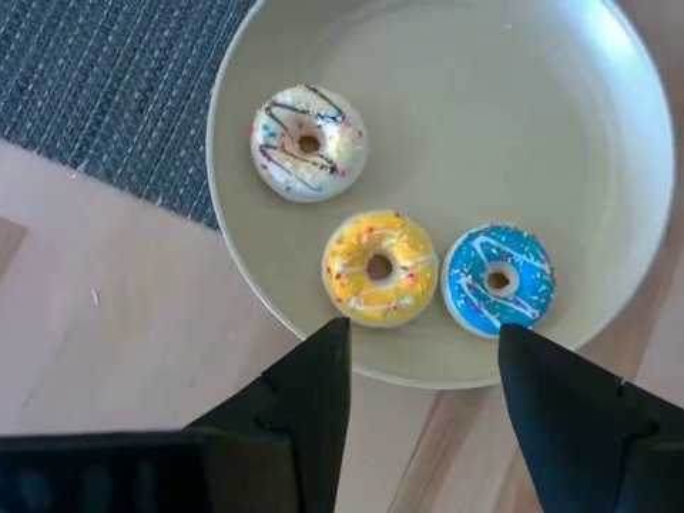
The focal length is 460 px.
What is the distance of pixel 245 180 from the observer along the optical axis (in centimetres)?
20.3

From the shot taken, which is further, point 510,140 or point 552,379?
point 510,140

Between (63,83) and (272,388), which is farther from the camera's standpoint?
(63,83)

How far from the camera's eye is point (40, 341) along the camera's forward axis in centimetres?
22.1

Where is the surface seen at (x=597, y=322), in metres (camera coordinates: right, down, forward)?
(0.113, 0.029, 0.192)

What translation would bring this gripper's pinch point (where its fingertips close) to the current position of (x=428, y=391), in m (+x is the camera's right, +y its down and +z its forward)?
(0.020, 0.044, 0.108)

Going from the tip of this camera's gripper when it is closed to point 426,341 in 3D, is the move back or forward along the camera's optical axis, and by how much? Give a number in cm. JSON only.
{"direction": "forward", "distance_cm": 9.2}

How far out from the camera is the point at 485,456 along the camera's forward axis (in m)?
0.21

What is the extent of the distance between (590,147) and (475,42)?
77 millimetres

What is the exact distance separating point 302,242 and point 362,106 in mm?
73

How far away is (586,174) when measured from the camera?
0.700 feet

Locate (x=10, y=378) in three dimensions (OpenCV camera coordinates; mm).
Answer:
(-147, 54, 220)

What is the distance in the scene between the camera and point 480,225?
8.45 inches

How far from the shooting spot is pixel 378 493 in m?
0.21

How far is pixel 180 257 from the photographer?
22.3 cm

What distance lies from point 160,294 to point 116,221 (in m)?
0.04

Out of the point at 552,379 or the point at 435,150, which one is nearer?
the point at 552,379

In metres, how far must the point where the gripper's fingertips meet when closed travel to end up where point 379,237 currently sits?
0.09

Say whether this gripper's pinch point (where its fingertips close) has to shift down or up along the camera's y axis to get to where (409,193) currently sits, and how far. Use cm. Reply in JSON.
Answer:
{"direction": "up", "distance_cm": 5.0}

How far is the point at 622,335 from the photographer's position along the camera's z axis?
21.5cm

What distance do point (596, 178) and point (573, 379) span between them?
6.80 inches

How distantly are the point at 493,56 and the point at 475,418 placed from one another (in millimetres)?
177

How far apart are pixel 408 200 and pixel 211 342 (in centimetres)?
11.3

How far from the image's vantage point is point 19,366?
0.22m

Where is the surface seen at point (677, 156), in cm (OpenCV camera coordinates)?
(17.5, -5.3, 22.2)
